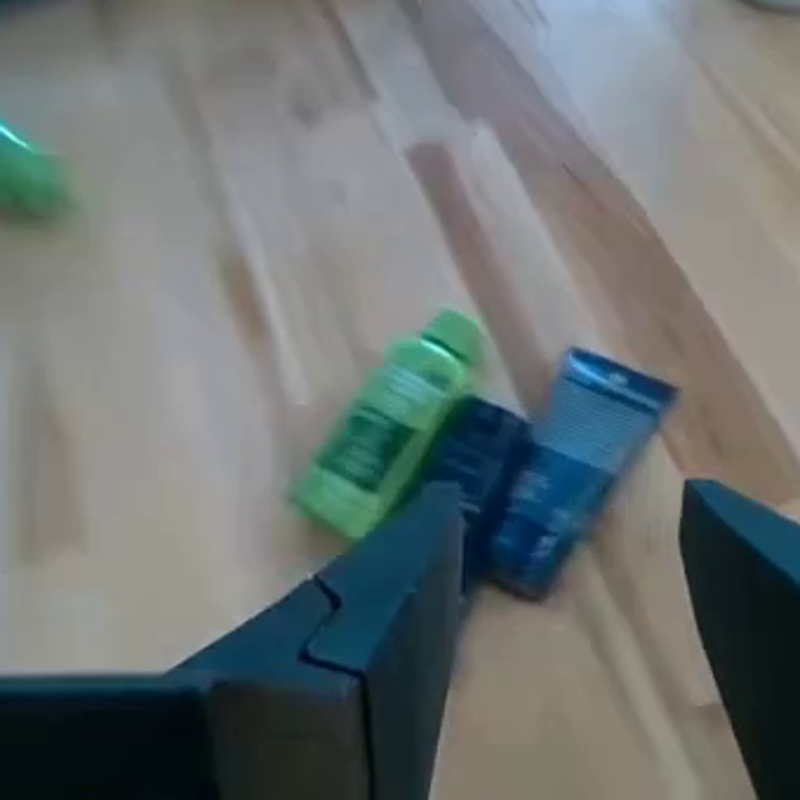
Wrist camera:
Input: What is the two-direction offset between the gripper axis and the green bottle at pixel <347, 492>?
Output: left: 0.071 m, then down: 0.081 m
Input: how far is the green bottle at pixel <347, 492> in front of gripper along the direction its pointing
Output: approx. 0.146 m
